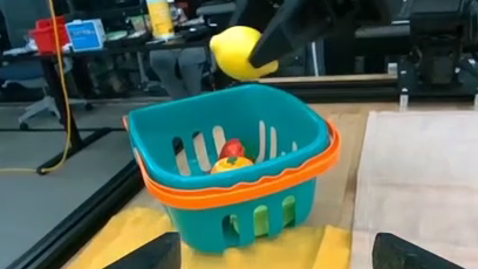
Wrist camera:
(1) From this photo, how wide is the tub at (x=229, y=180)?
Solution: I'd put it at 15.8cm.
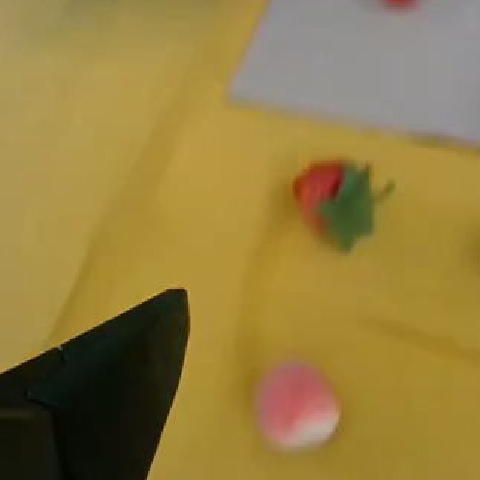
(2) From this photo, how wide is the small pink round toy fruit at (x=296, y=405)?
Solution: I'd put it at 2.9cm.
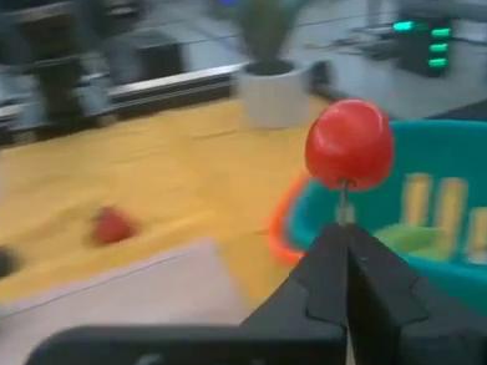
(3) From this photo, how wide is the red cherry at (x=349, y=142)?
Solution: I'd put it at 2.4cm.
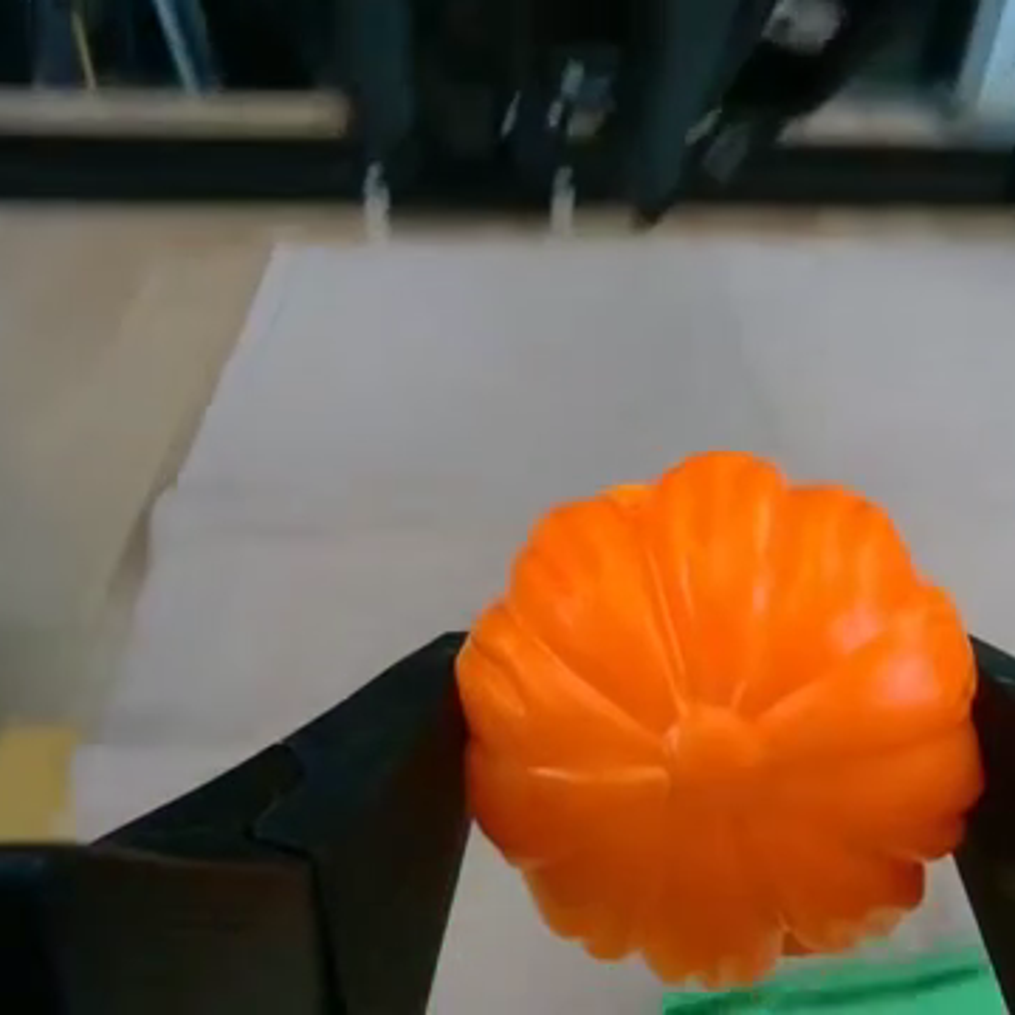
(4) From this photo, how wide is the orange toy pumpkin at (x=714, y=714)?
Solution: I'd put it at 4.8cm.
